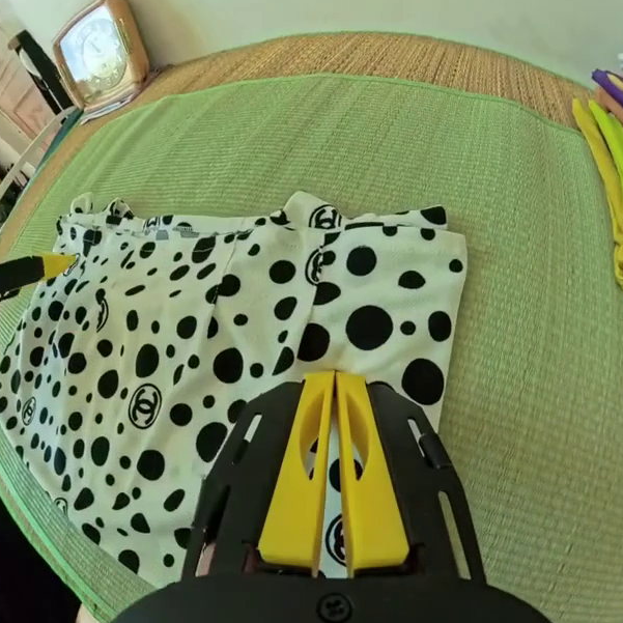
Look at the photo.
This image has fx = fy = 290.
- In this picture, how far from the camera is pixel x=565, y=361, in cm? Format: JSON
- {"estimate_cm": 15.4}
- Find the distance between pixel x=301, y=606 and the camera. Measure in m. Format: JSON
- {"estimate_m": 0.033}
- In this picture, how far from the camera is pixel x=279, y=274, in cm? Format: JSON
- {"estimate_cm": 21.3}
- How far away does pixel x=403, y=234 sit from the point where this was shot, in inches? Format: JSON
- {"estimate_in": 7.9}
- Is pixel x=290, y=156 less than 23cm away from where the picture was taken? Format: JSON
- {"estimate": false}
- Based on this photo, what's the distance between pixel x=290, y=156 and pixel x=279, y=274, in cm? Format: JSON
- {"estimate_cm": 16.6}
